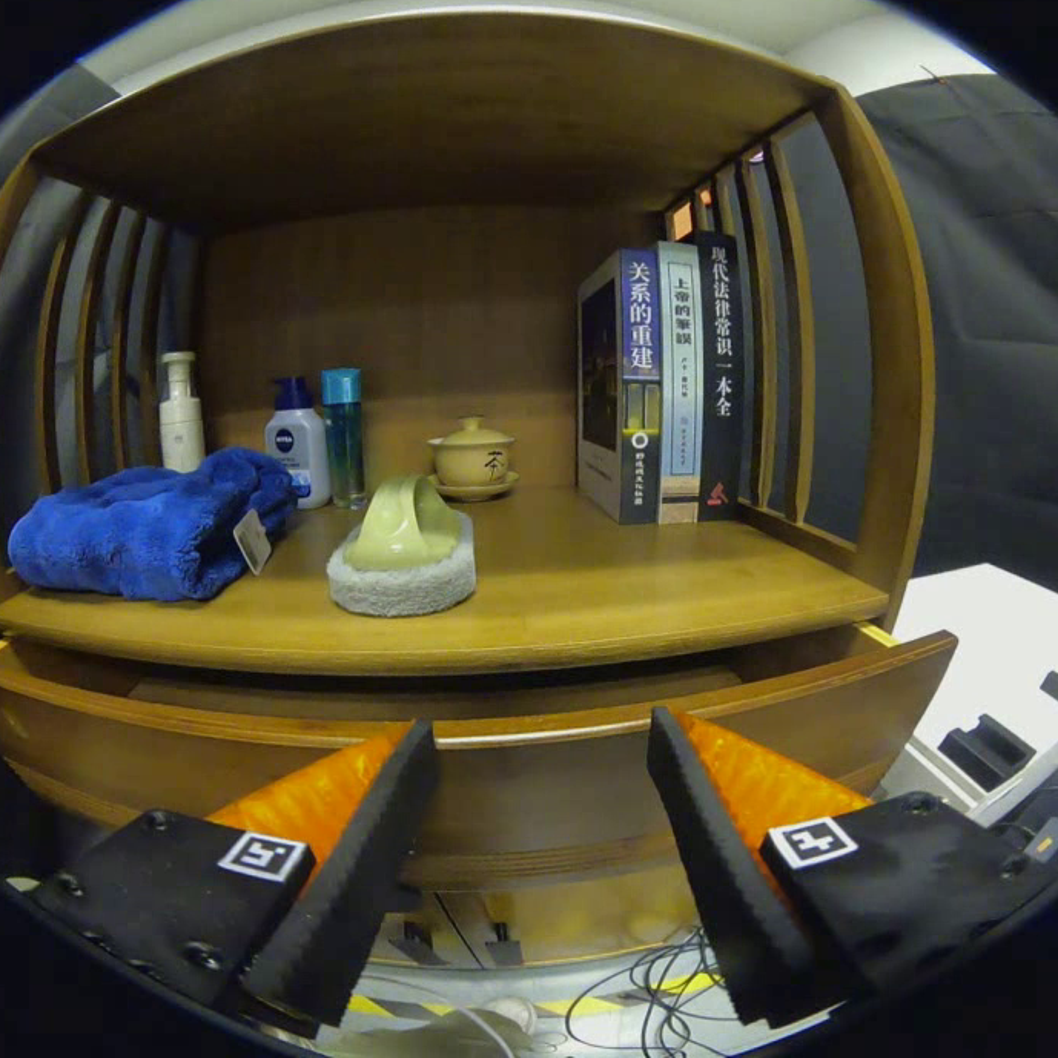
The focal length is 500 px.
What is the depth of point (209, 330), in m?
0.45
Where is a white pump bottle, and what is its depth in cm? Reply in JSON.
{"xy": [183, 413], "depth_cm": 38.8}
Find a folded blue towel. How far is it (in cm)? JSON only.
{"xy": [154, 529], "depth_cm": 20.4}
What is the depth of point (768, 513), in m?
0.34
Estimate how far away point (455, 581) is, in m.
0.24
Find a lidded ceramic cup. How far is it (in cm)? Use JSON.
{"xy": [475, 456], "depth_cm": 44.6}
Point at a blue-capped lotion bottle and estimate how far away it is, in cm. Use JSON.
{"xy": [297, 443], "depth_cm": 42.4}
